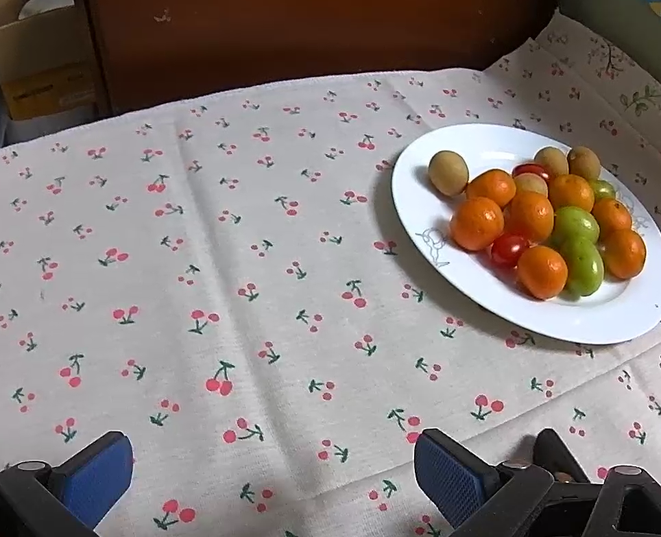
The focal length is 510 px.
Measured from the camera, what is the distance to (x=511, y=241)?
0.29 meters

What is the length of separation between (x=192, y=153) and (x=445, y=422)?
25.1 cm

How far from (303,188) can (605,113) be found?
0.29 m

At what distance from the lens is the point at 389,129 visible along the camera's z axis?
395mm

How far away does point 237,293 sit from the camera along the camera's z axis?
0.891ft

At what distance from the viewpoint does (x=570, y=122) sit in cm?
42.4

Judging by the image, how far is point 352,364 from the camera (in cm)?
24.8

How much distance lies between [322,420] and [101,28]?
0.37 metres

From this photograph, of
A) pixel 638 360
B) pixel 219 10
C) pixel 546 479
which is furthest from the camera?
pixel 219 10

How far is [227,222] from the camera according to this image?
1.007 ft

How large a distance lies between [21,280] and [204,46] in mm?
266

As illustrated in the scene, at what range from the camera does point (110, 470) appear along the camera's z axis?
117mm

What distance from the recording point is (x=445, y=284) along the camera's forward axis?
0.29 meters

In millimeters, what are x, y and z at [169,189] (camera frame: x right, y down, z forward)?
(-106, -54, 327)

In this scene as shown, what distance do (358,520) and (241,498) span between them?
50 mm

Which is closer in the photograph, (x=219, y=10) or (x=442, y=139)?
(x=442, y=139)

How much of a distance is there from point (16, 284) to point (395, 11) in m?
0.39

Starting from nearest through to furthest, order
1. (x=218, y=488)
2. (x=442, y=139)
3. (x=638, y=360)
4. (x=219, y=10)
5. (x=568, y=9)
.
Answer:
(x=218, y=488)
(x=638, y=360)
(x=442, y=139)
(x=219, y=10)
(x=568, y=9)

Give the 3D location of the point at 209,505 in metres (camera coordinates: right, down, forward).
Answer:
(-0.049, 0.098, 0.193)

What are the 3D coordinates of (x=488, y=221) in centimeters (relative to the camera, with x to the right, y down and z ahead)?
(9.1, -2.8, 28.4)

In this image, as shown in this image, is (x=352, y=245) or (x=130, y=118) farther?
(x=130, y=118)

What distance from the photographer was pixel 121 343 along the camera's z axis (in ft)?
0.80

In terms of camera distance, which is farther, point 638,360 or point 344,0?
point 344,0
